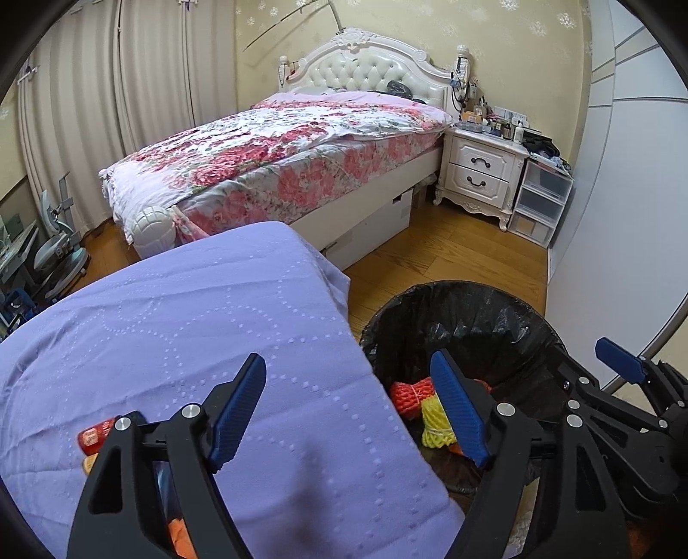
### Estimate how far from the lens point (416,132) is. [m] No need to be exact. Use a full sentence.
From the viewpoint of this photo, point (416,132) is 1.07 meters away.

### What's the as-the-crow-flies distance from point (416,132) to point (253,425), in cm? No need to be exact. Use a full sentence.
The Euclidean distance from point (416,132) to point (253,425) measures 130 centimeters.

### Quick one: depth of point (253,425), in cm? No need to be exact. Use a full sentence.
Point (253,425) sits 14 centimeters from the camera.

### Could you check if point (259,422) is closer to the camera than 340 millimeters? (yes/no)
yes

